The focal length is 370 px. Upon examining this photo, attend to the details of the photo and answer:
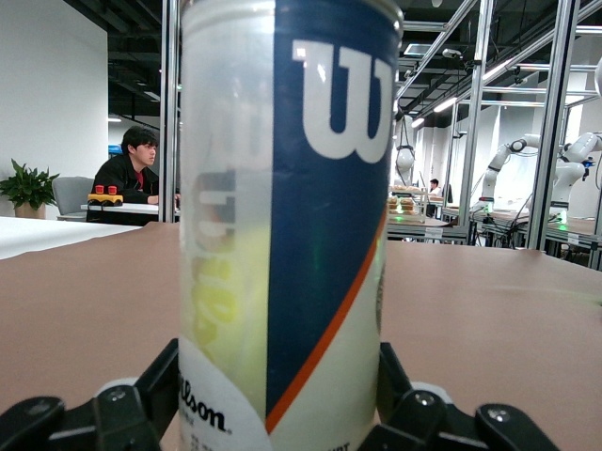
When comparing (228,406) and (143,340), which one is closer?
(228,406)

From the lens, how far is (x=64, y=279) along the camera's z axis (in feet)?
1.748

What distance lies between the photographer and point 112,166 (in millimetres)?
2316

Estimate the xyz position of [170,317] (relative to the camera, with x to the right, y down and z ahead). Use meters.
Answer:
(-0.153, 0.100, 0.416)

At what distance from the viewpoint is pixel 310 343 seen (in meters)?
0.102

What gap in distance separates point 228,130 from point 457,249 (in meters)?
1.040

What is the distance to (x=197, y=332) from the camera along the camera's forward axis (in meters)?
0.110

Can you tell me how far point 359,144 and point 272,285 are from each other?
45mm

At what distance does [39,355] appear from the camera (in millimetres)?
312

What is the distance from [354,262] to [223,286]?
0.038 metres

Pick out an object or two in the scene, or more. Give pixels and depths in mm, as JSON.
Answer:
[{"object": "can", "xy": [283, 216], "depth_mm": 97}]

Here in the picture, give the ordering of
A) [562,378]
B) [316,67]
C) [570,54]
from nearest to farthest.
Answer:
1. [316,67]
2. [562,378]
3. [570,54]

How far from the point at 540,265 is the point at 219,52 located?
3.164 ft

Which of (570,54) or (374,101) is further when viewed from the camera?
(570,54)

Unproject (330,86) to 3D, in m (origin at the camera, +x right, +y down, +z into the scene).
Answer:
(0.007, -0.037, 0.093)

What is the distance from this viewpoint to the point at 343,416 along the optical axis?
10.9 cm

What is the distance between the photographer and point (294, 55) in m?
0.090

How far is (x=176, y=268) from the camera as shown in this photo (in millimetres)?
641
